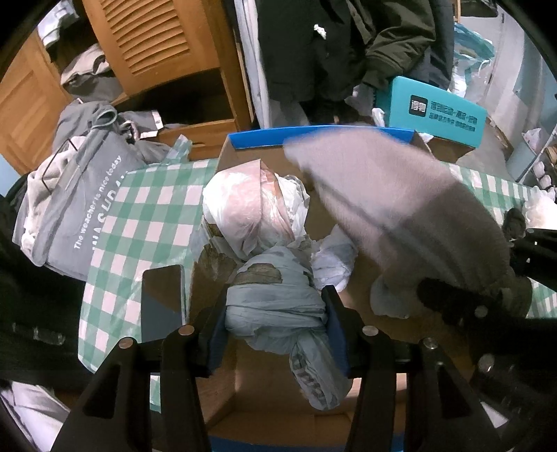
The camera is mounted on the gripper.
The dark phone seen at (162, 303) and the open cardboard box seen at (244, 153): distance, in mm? About 228 millimeters.
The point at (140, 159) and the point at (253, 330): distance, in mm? About 537 millimeters.
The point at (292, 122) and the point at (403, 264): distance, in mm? About 703 millimeters.
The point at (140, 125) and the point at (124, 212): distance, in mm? About 557 millimeters.
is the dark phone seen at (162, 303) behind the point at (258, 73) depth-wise Nope.
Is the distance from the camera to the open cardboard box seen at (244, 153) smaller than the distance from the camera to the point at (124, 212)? Yep.
